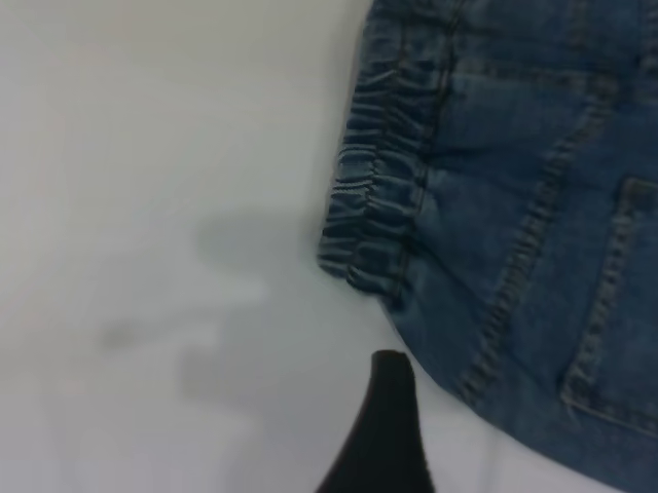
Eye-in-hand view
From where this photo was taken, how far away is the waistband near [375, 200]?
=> around 25.9 centimetres
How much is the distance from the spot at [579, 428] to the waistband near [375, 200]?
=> around 13.5 centimetres
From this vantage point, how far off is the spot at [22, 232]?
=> around 27.7 centimetres
